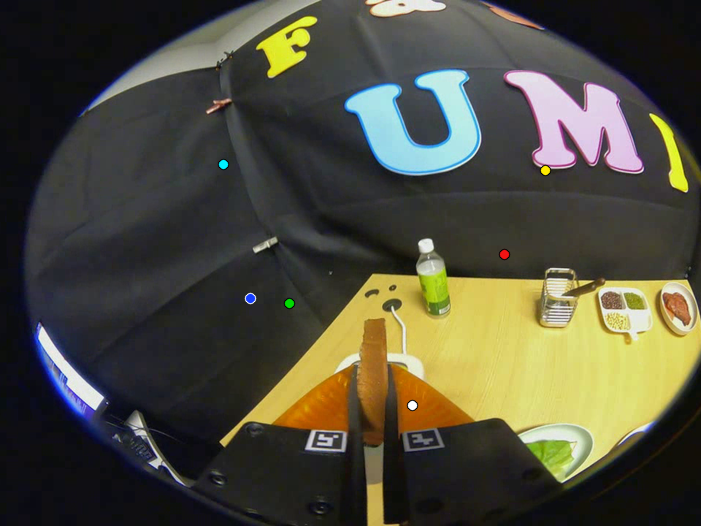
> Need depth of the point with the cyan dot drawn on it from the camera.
0.717m
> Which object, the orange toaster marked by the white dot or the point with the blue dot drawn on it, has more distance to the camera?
the point with the blue dot drawn on it
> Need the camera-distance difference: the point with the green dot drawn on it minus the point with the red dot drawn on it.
0.359m
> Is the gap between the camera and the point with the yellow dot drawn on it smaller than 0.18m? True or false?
false
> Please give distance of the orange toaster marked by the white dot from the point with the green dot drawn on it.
0.856m
